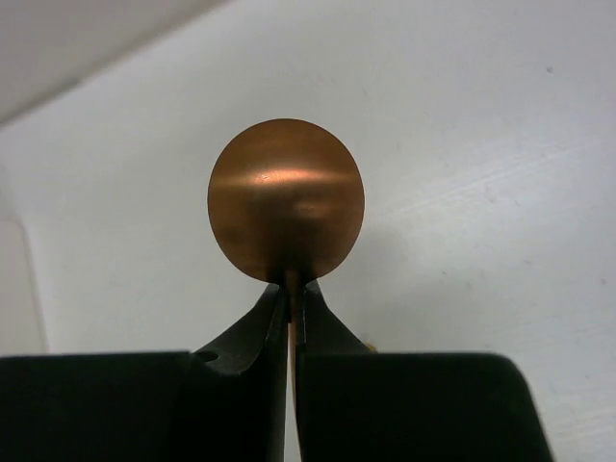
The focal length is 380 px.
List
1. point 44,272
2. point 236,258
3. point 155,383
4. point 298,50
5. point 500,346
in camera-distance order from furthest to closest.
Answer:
1. point 44,272
2. point 298,50
3. point 500,346
4. point 236,258
5. point 155,383

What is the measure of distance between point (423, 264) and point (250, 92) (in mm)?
206

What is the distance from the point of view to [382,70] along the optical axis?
0.302m

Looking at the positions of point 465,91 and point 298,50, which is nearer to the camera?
point 465,91

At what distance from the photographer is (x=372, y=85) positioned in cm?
30.4

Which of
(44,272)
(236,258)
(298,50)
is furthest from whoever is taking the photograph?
(44,272)

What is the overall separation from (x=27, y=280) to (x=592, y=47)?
531 mm

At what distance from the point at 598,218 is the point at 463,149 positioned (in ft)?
0.328

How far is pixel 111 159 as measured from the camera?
1.216ft

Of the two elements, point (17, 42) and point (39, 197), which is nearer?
point (17, 42)

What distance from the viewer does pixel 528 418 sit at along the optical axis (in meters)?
0.031

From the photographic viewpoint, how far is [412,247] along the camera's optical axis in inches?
11.29

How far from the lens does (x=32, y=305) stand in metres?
0.380

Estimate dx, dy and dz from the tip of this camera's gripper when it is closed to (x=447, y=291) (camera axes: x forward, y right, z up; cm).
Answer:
(12.9, 10.6, -2.3)

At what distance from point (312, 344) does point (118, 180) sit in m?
0.349

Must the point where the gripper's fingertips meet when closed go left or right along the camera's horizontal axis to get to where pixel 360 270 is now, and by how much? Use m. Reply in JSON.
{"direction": "right", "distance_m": 0.044}

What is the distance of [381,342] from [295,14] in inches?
11.13

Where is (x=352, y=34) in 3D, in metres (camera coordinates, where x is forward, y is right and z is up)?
(0.311, 0.035, 0.165)

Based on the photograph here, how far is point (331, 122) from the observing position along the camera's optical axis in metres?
0.311

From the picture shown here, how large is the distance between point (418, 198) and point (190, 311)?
0.707 feet

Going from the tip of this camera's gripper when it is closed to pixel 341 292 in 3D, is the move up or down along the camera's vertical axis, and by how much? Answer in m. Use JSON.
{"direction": "down", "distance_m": 0.027}

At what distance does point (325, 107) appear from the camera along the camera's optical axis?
1.028 feet

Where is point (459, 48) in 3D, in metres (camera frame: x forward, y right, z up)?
(0.287, 0.114, 0.141)

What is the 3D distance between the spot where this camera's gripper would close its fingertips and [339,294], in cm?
15.5

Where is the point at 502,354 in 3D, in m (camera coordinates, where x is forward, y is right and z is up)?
(0.265, 0.135, -0.085)

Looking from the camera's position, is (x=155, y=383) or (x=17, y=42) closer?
(x=155, y=383)

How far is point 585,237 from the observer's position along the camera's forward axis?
0.839 ft
